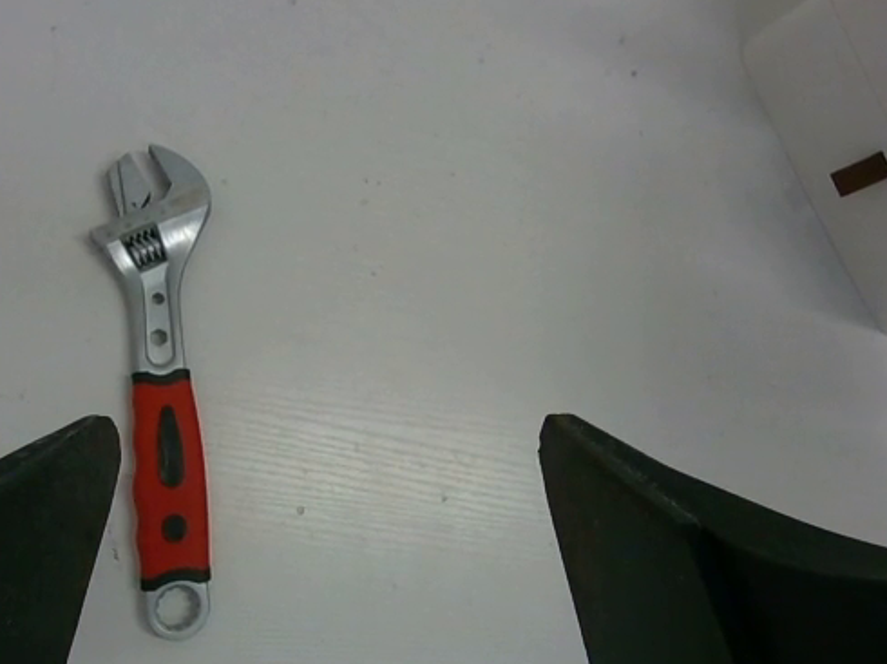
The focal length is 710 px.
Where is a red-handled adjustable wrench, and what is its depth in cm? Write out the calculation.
Position in the image: (162, 207)
Endpoints: (151, 147), (151, 625)
Span in pixels = 625 - 147 = 478 px
Actual span ≈ 24.8 cm
Distance = focal length × actual span / span in pixels = 710 × 24.8 / 478 = 36.8 cm
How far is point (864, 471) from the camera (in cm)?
51.9
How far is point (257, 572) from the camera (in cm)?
36.7
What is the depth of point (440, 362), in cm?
42.3
